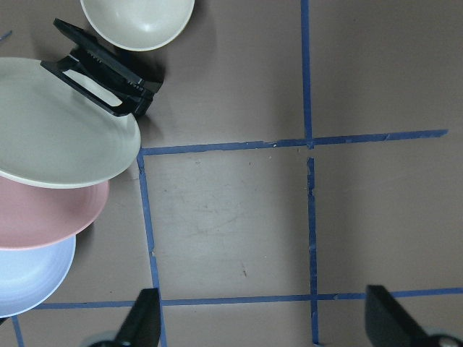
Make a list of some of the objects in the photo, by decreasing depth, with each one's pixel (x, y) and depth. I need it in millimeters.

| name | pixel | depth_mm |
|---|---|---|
| white bowl | [27, 277] | 497 |
| white bowl | [137, 25] | 441 |
| black plastic stand | [89, 58] | 439 |
| pink plate | [31, 217] | 383 |

